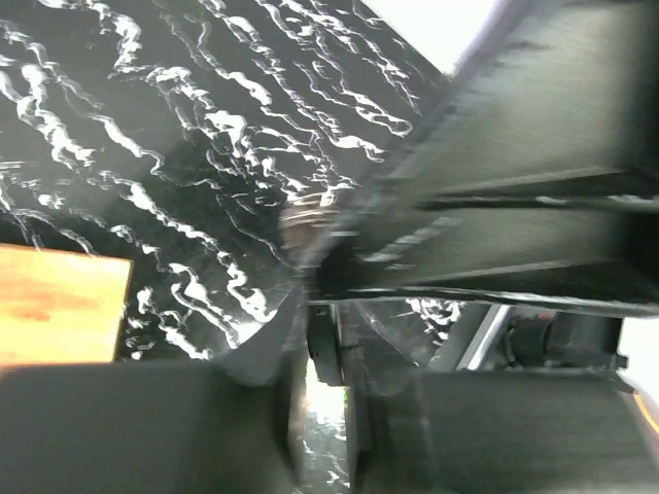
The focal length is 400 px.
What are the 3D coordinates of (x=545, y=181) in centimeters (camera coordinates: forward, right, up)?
(7.8, 4.2, 1.4)

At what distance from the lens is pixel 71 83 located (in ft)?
1.331

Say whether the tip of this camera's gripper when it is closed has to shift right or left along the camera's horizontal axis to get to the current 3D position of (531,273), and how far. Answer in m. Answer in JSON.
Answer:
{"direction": "right", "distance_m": 0.047}

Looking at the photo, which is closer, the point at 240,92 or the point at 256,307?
the point at 256,307

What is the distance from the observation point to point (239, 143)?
444 mm

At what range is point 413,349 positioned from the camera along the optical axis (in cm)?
45.7

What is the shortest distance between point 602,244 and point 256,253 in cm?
37.0

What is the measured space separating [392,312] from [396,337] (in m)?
0.028

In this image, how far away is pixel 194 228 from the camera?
0.413 m

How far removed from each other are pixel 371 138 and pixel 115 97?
28.5 cm

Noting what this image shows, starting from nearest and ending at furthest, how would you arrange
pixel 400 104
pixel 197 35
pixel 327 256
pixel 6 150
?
pixel 327 256 < pixel 6 150 < pixel 197 35 < pixel 400 104

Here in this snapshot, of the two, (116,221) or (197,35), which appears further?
(197,35)

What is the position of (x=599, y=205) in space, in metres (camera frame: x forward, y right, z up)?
(0.079, 0.053, 0.009)

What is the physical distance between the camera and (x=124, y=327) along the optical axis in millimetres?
378

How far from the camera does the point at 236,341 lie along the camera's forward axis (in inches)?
15.92

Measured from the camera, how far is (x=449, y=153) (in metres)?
0.078

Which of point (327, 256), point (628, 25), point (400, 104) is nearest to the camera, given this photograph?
point (628, 25)

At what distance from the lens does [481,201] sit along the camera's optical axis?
0.082m

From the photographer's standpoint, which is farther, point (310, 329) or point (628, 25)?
point (310, 329)

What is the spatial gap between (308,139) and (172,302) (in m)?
0.234

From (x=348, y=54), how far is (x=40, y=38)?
0.335 meters

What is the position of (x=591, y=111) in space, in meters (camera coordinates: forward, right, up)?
(0.070, 0.046, 0.024)

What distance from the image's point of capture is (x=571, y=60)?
0.215 ft

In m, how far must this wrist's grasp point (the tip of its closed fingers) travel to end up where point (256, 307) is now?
0.280

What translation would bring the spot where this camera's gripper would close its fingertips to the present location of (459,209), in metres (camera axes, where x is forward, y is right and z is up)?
(-0.066, 0.029, 0.028)

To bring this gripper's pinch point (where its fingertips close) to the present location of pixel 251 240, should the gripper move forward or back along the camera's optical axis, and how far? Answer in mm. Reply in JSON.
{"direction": "forward", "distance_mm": 278}

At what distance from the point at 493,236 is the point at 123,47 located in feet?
1.571
